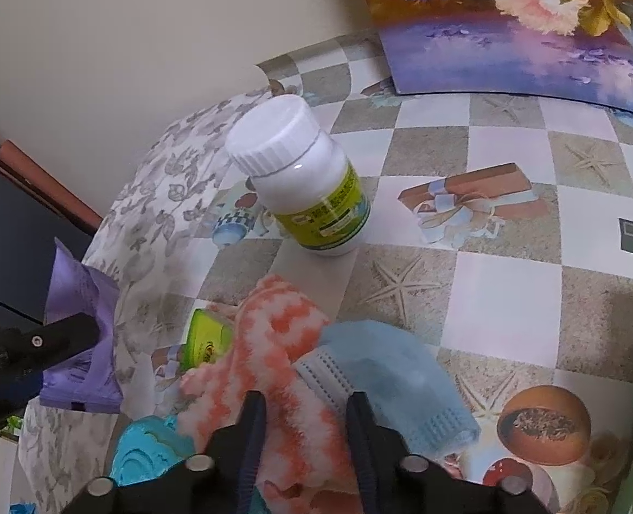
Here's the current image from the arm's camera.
**Question:** Which of these is closer to the viewer: pixel column 340, row 317 or the orange-and-white fuzzy cloth near column 275, row 381?
**Answer:** The orange-and-white fuzzy cloth near column 275, row 381

**Question:** How far is the desk near column 513, row 278 located from the orange-and-white fuzzy cloth near column 275, row 381?
**Answer:** 143 mm

**Question:** What's the distance between pixel column 148, row 506 and pixel column 177, row 358?
**Answer:** 212 mm

**Question:** Estimate the real-world distance between pixel column 562, row 217 and pixel column 294, row 191.
**Answer:** 167 mm

